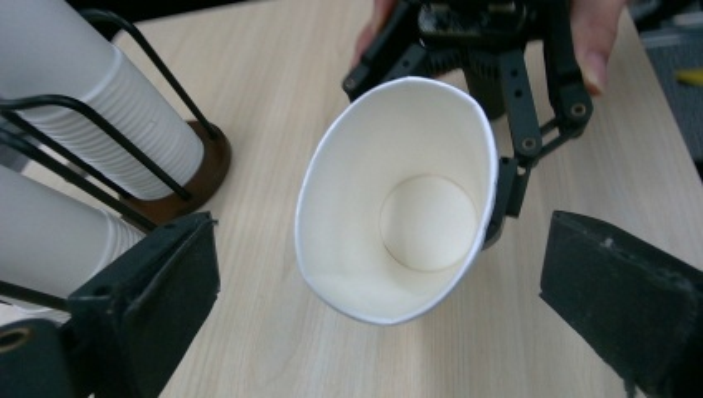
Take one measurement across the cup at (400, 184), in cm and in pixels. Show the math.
Actual span ≈ 8.2 cm
Endpoints: (362, 320), (431, 80)
Apparent span = √((431 - 362)² + (320 - 80)²) = 250 px
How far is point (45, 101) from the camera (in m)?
0.196
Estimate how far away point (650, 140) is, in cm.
24.5
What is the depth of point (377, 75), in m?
0.184
